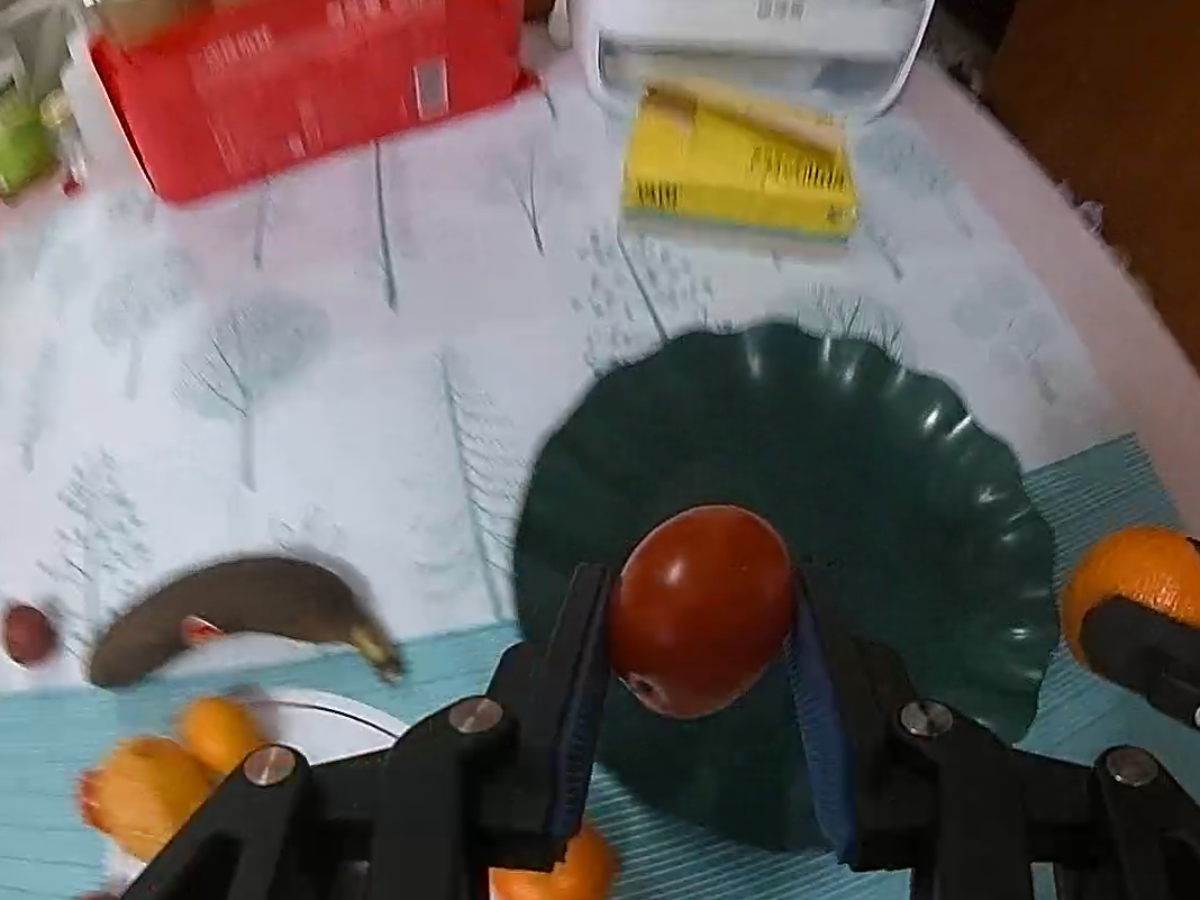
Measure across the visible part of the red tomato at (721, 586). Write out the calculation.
True size ~ 3.3 cm
Edge pixels: (627, 681), (776, 532)
Size in the image = sqrt((776 - 627)**2 + (681 - 532)**2) = 211 px
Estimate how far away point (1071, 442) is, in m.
0.358
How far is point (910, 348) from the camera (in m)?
0.377
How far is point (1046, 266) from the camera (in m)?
0.440
